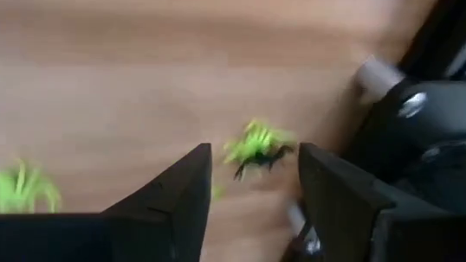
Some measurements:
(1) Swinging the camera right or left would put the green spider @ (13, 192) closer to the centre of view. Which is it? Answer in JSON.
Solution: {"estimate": "left"}
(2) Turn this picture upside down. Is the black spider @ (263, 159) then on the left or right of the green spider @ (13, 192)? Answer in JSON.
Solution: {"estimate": "left"}
